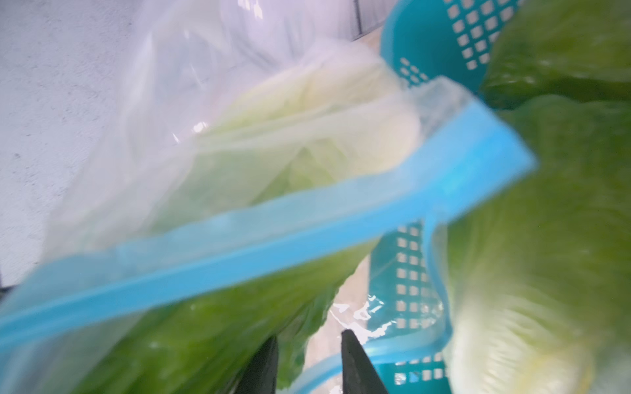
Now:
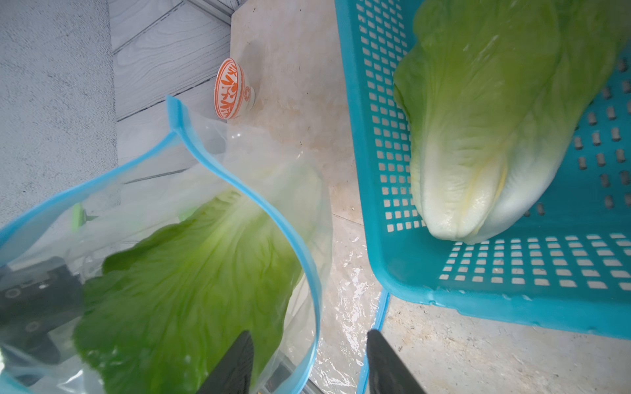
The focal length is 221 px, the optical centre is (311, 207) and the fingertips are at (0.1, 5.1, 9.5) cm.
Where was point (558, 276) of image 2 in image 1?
out of view
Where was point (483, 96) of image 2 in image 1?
[559, 257]
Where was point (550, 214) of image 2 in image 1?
out of view
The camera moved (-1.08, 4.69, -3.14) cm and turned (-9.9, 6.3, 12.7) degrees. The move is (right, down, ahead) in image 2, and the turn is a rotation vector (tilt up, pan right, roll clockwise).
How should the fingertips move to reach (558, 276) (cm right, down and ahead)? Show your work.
Same point in image 1: out of view, so can't triangulate
Depth by eye ≈ 13.5 cm
Right of the camera ≈ 15.2 cm
Down from the camera ≈ 4.0 cm
Offset = (right, down, depth) - fingertips = (15.2, 4.0, 13.5) - (0.1, 5.1, 9.5) = (15.1, -1.1, 4.0) cm
Between the fingers? no
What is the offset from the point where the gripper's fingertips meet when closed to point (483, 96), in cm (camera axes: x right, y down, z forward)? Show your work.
Same point in image 1: (559, 257)
Lens distortion: small, but non-square pixels can throw off triangulation
Depth by eye ≈ 14.7 cm
Right of the camera ≈ 11.5 cm
Down from the camera ≈ -6.9 cm
Offset = (right, down, depth) - fingertips = (11.5, -6.9, 14.7) - (0.1, 5.1, 9.5) = (11.4, -12.0, 5.2) cm
Between the fingers? no
